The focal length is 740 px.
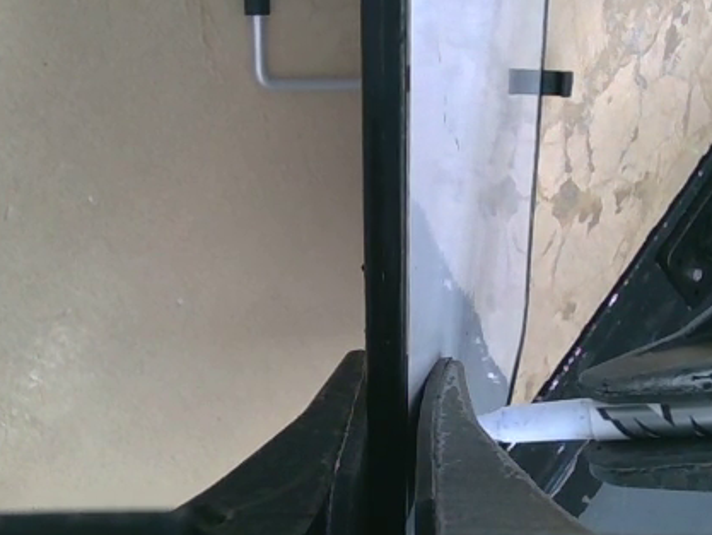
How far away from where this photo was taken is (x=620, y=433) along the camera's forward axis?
0.497 ft

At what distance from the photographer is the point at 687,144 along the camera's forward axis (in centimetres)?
48.9

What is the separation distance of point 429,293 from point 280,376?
0.817 ft

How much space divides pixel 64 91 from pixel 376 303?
0.21 metres

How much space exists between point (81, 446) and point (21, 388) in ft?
0.12

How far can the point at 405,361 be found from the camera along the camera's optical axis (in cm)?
11.4

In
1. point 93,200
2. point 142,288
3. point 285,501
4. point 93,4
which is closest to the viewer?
point 285,501

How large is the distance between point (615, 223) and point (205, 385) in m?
0.28

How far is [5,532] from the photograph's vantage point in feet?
0.12

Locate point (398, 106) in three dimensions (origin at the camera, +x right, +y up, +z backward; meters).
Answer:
(0.006, 0.022, -0.101)

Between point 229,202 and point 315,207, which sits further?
point 315,207

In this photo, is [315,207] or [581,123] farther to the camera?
[581,123]

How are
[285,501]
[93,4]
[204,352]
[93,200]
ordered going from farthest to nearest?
[204,352] > [93,200] > [93,4] > [285,501]

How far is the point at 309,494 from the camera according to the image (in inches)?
3.20

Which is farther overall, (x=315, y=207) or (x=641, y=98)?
(x=641, y=98)

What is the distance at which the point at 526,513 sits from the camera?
75mm

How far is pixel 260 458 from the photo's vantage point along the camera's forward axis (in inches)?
3.68

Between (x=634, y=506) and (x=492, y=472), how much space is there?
1.793ft

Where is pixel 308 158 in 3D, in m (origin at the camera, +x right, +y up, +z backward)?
(-0.021, 0.050, -0.337)

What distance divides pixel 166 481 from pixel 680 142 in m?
0.39

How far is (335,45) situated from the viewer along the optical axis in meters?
0.33

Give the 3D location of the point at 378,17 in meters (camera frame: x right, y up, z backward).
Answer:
(0.003, 0.033, -0.098)

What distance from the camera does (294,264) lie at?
350 millimetres
